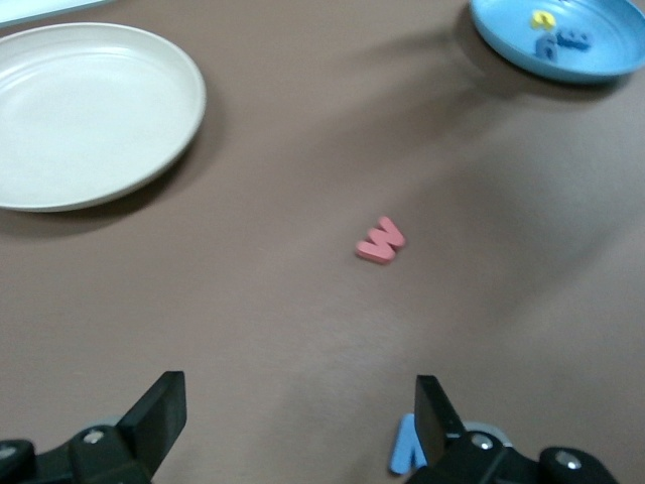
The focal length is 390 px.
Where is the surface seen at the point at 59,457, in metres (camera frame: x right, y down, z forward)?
(-0.070, 0.055, 0.102)

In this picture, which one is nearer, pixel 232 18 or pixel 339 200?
pixel 339 200

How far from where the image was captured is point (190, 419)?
8.55 inches

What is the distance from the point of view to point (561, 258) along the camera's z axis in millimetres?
294

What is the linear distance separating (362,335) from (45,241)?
22.2 cm

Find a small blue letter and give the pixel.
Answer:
(405, 448)

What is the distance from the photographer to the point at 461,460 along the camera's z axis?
9.6 cm

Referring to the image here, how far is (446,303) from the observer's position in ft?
0.877

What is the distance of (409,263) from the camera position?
28.0 centimetres

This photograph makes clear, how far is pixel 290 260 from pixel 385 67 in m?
0.237

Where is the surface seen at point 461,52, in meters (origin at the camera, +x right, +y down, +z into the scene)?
(0.144, -0.206, 0.413)

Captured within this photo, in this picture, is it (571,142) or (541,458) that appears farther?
(571,142)

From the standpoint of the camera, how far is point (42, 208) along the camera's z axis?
25.1cm

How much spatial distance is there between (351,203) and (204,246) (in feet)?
0.372

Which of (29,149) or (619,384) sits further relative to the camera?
(29,149)

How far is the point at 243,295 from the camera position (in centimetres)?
25.6

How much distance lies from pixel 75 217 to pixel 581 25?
559mm

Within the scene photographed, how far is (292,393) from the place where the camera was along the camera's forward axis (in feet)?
0.751
